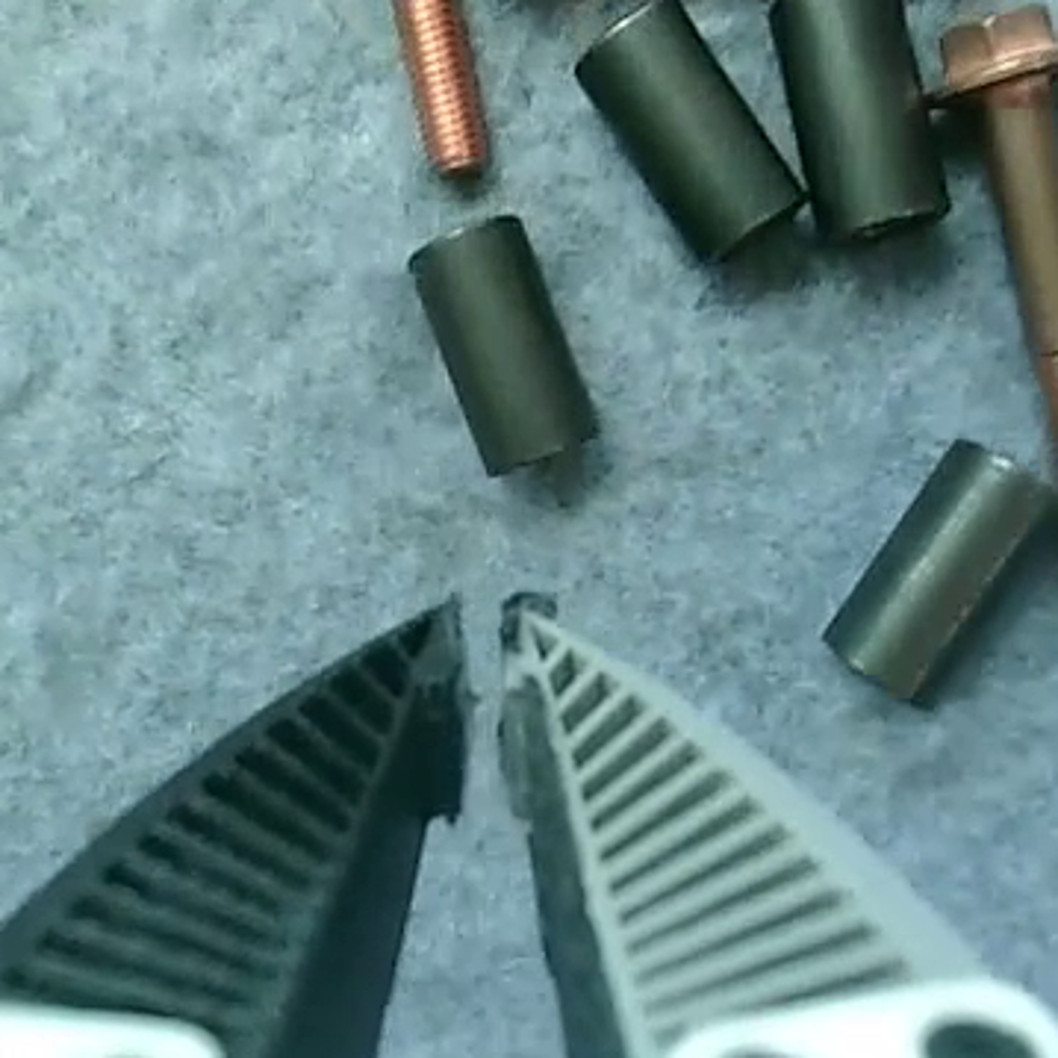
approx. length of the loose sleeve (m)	0.035
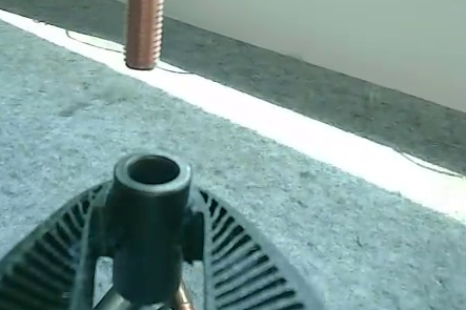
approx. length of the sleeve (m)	0.039
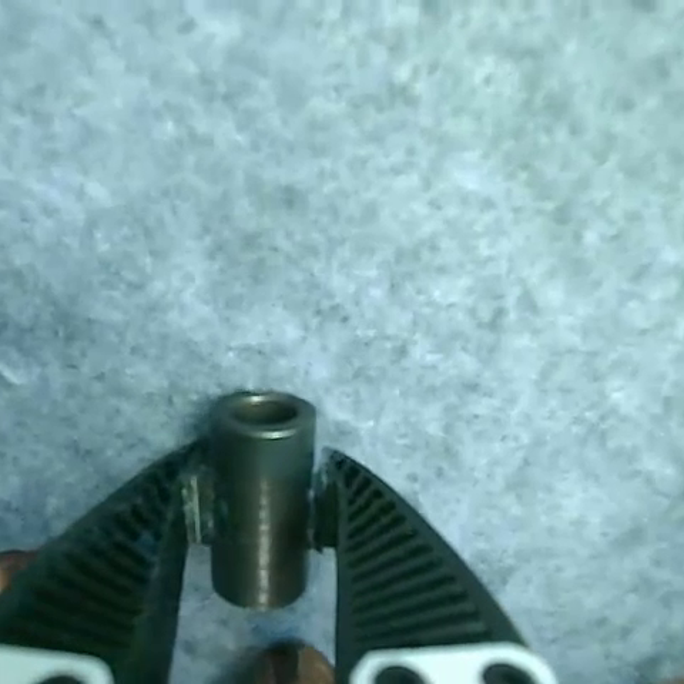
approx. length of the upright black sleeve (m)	0.037
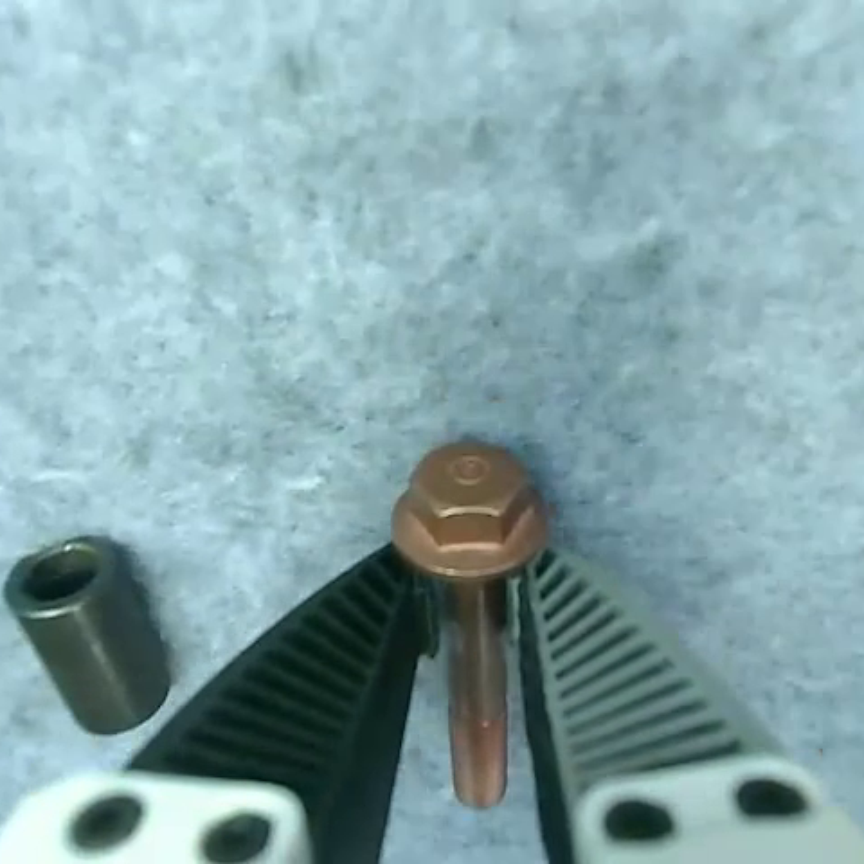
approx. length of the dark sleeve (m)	0.036
